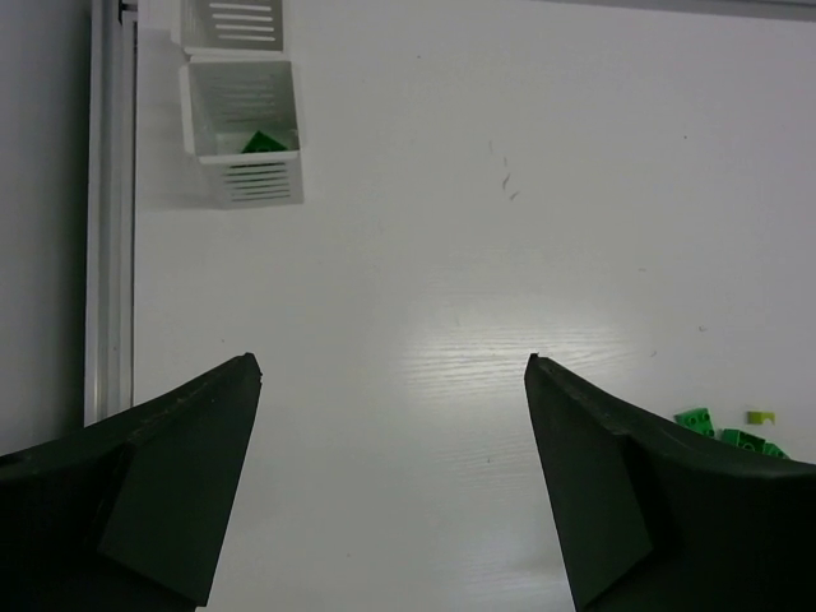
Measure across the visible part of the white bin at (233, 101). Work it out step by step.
Real size ≈ 11.5 cm
Edge pixels: (235, 62), (247, 205)
Apparent size = √((247 − 235)² + (205 − 62)²) = 144 px
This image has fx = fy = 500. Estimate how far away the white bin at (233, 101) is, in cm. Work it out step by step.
Distance = focal length × real size ÷ apparent size = 500 × 11.5 ÷ 144 = 39.9 cm
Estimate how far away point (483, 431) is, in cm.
46.1
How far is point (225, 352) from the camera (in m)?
0.432
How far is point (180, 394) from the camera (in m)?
0.110
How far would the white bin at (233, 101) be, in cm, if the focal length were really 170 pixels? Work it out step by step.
Distance = focal length × real size ÷ apparent size = 170 × 11.5 ÷ 144 = 13.6 cm
